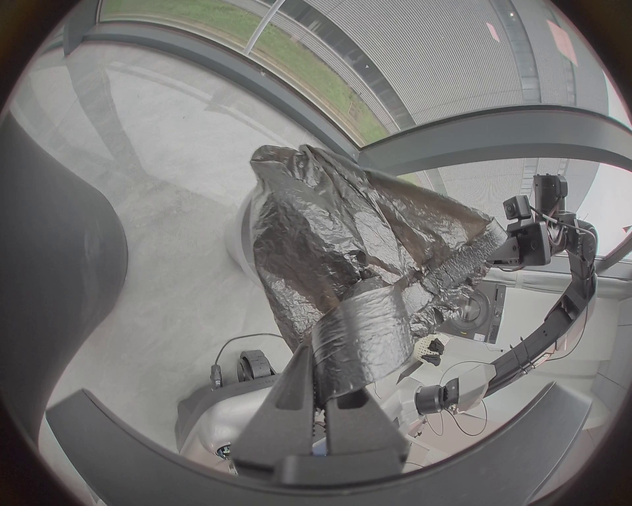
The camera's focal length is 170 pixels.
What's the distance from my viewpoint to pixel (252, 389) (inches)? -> Approx. 11.5 inches.
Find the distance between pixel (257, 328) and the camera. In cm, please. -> Approx. 50.7 centimetres.
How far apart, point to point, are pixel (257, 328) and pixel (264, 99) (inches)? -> Approx. 30.6 inches.
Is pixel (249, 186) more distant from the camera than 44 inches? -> No.
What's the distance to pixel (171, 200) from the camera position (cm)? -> Approx. 33.3 centimetres.
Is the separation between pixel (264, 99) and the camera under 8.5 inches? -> No.
